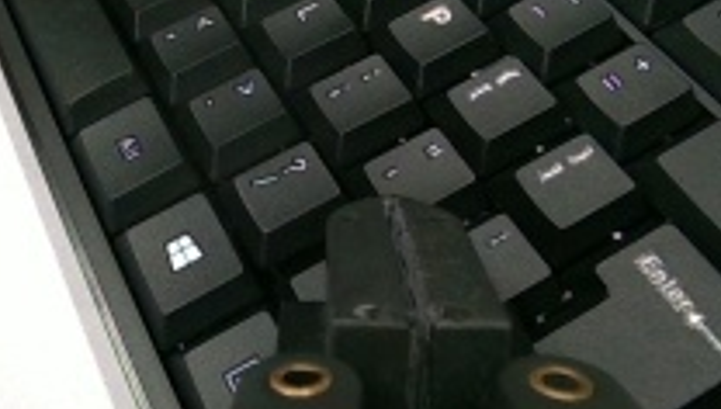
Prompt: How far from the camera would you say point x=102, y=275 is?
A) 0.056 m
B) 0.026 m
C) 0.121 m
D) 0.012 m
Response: C

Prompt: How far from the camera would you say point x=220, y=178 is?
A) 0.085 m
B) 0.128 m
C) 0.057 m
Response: B

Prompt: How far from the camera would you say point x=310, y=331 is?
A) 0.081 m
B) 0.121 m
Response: A

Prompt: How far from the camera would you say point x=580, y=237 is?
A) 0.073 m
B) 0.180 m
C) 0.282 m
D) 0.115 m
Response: D

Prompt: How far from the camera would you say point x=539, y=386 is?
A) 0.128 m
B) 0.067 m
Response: B

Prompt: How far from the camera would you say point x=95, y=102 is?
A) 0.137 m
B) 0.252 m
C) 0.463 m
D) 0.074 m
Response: A

